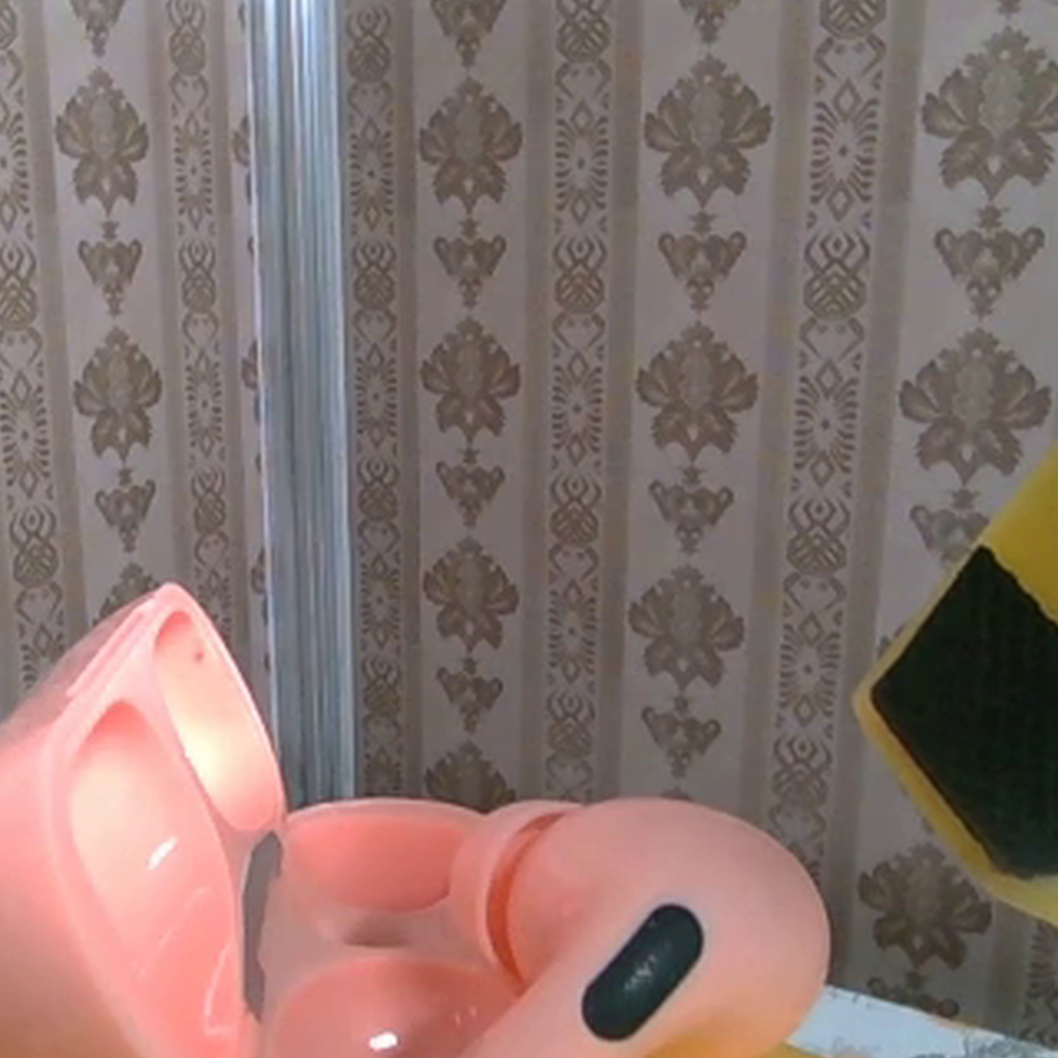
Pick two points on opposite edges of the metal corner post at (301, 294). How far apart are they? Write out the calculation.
Physical span ≈ 5.2 cm
Edge pixels: (260, 296), (343, 293)
Span in the image = √((343 − 260)² + (296 − 293)²) = 83 px
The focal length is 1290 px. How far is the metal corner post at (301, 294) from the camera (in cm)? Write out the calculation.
Depth = focal length × physical span ÷ span in the image = 1290 × 5.2 ÷ 83 = 80.8 cm
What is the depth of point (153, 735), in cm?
8.2
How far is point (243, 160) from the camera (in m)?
0.78
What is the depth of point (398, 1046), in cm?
7.2
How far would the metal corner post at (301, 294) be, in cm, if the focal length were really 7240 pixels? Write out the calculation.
Depth = focal length × physical span ÷ span in the image = 7240 × 5.2 ÷ 83 = 453.6 cm
